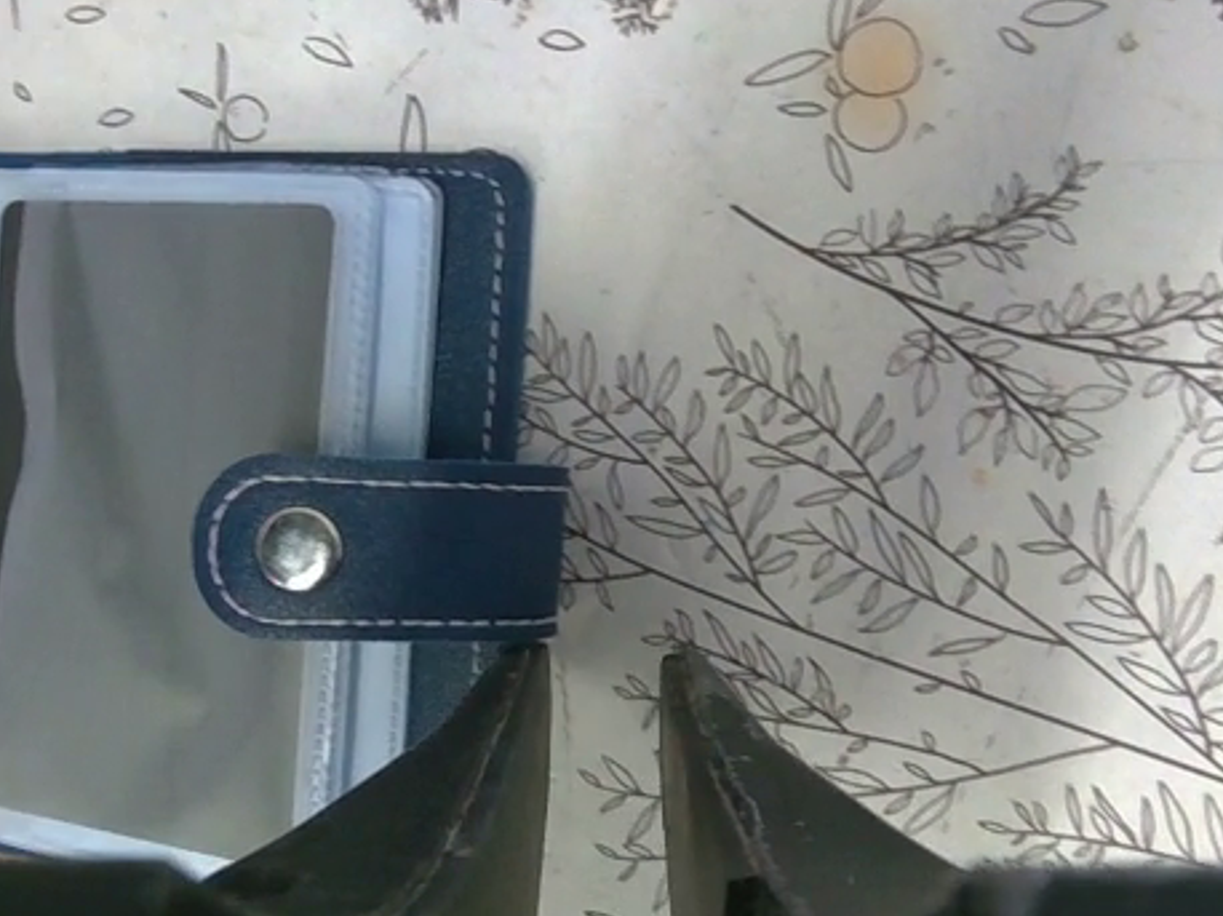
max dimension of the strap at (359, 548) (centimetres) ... 4.2
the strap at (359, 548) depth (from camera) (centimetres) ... 13.4
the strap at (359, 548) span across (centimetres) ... 2.1
